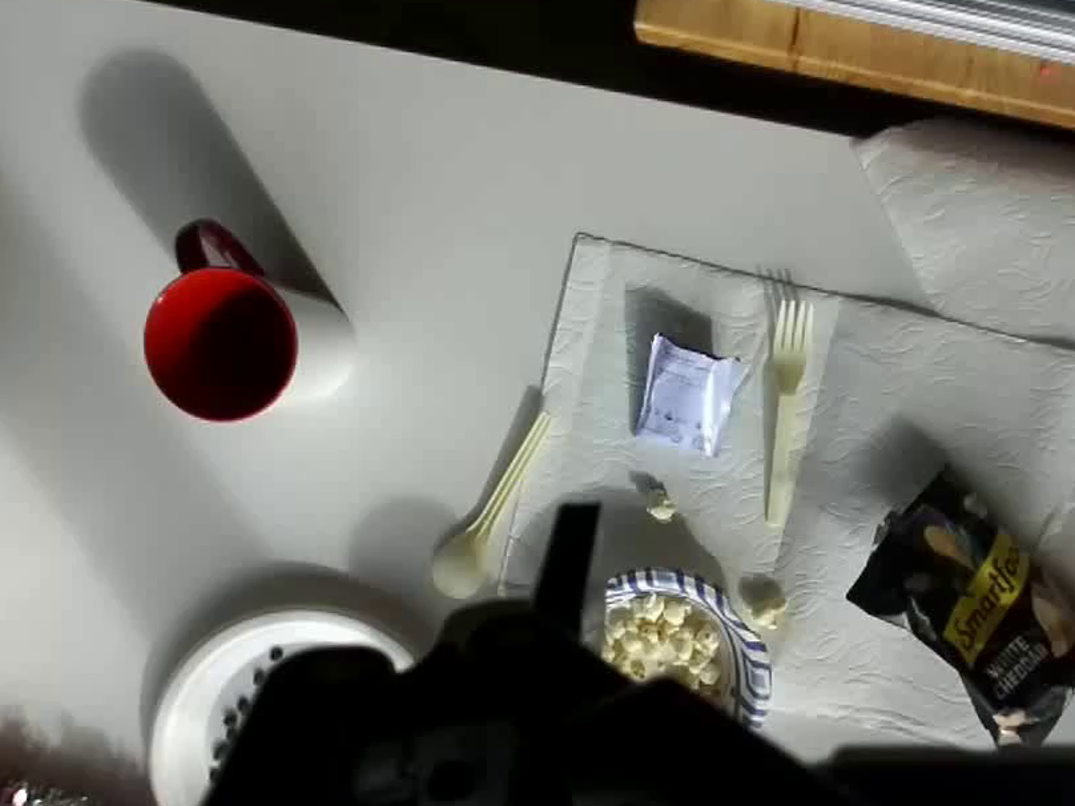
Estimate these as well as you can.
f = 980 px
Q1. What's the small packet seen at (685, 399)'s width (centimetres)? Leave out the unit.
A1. 5.8

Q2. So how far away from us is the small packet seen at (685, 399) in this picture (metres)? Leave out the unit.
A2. 0.645

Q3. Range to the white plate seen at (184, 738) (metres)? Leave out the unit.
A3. 0.669

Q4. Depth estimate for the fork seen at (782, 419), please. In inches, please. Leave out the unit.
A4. 25.7

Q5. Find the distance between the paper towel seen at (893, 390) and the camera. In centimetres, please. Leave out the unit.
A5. 65.1

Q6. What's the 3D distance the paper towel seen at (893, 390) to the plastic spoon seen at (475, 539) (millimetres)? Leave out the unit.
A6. 301

